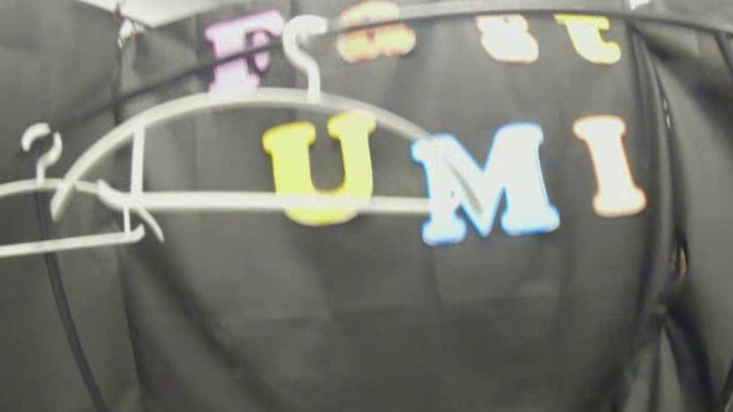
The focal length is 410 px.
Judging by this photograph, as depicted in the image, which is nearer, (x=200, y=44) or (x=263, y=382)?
(x=263, y=382)

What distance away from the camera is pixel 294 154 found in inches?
43.03

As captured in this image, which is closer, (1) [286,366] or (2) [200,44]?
(1) [286,366]

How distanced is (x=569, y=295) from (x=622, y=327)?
9.86 inches

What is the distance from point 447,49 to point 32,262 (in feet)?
4.353

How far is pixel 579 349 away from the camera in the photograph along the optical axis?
955 mm

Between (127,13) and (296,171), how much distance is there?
1.177 metres

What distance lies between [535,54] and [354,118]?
1.986 feet

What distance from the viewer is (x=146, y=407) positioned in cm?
94.7

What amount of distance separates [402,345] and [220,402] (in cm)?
58.0

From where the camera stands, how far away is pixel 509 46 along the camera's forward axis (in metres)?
1.071

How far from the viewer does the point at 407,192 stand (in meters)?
1.048

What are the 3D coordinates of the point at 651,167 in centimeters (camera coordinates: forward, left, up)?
(99.4, -88.1, 16.8)

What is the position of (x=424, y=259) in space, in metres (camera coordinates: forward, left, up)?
(1.007, -0.152, -0.154)

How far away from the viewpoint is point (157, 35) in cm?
120.1

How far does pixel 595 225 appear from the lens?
98.6 centimetres

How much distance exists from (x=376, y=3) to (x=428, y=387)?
52.07 inches

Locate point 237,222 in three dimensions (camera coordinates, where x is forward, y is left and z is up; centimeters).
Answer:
(105.5, 35.7, -4.6)

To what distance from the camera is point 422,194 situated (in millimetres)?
1045

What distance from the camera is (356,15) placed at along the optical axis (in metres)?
1.140
